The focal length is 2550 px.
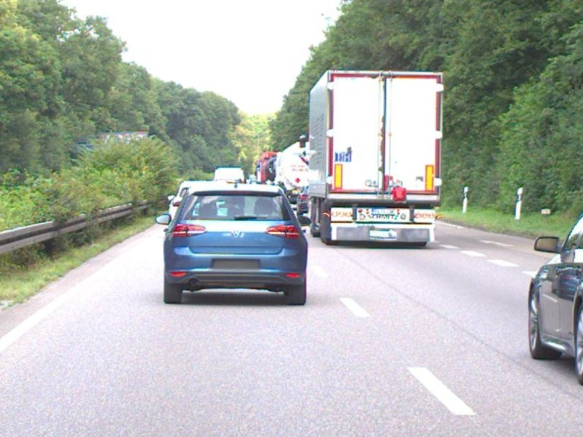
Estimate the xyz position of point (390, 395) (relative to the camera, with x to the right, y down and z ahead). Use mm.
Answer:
(703, 1246, 18136)

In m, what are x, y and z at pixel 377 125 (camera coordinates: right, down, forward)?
(1.90, -2.05, 56.45)

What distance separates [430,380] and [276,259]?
9716 mm

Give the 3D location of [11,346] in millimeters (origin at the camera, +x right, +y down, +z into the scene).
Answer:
(-2462, 1119, 22365)

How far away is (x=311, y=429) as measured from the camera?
1561cm

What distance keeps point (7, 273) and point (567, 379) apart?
1536 centimetres

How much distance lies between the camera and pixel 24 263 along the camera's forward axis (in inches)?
1398

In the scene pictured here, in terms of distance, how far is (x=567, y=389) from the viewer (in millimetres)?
18763

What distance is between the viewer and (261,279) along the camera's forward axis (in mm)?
29326

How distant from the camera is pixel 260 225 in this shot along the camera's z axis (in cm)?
2925

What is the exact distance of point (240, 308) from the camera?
29.2m

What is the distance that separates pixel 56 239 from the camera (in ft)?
135

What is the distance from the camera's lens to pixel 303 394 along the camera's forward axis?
18.1m

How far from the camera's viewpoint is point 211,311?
28396 mm
